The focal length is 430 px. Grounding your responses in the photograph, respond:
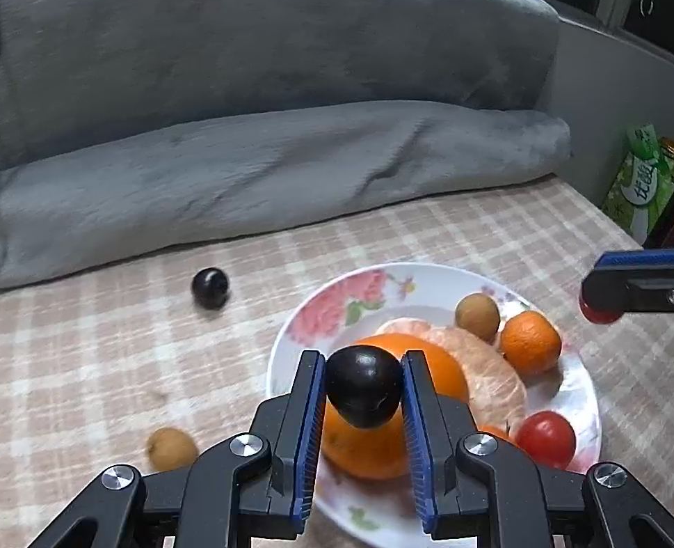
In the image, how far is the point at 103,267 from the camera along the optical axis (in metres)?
0.27

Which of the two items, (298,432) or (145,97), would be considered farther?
(145,97)

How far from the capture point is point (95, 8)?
7.89 inches

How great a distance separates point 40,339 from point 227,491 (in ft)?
0.74

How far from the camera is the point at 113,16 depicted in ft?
0.69

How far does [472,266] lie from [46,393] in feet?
1.02

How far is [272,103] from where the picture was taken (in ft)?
1.03

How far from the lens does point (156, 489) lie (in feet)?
0.24

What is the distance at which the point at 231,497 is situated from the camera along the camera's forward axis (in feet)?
0.22

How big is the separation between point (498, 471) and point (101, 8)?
11.99 inches

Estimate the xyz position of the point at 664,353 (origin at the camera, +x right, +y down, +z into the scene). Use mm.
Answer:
(266, 70, 269)

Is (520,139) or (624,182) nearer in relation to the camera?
(520,139)

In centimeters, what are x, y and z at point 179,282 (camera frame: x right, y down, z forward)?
(-10.6, 0.6, 27.3)

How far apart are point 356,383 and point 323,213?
0.775 feet

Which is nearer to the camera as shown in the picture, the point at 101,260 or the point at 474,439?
the point at 474,439

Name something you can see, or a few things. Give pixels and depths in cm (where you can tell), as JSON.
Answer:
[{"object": "blanket", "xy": [205, 68], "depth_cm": 26.9}, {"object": "plate", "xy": [295, 340]}]

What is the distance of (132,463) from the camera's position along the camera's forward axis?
0.18 metres

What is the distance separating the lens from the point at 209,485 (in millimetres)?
70
